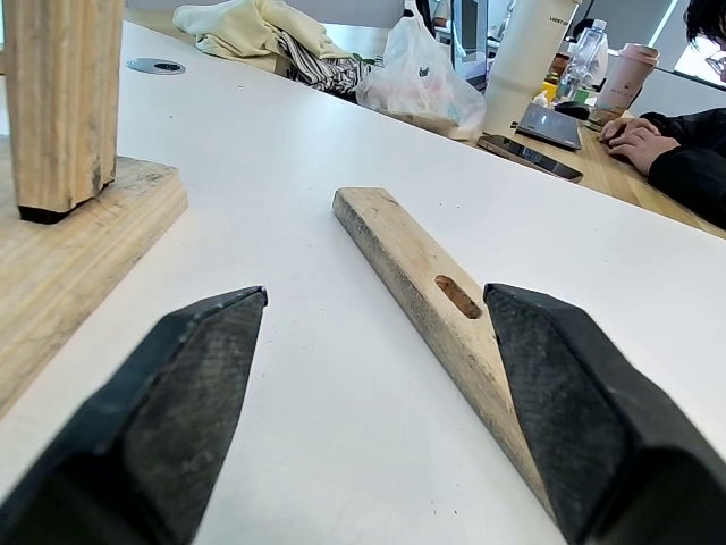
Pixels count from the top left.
I'd like the distance from the camera to pixel (457, 137). [mm]
509 millimeters

Estimate the camera's range to pixel (542, 391). [mm]
71 millimeters

Guess how far the slotted leg at (436, 290) is from the lens. [mm]
177 millimeters

Which is closest to the camera between pixel (437, 107) and pixel (566, 320)?
Pixel (566, 320)

Depth-wise, pixel (614, 152) or pixel (211, 55): which comes first?
Pixel (211, 55)

I want to know how far pixel (416, 517) is from the camera. [mm]
114 millimeters

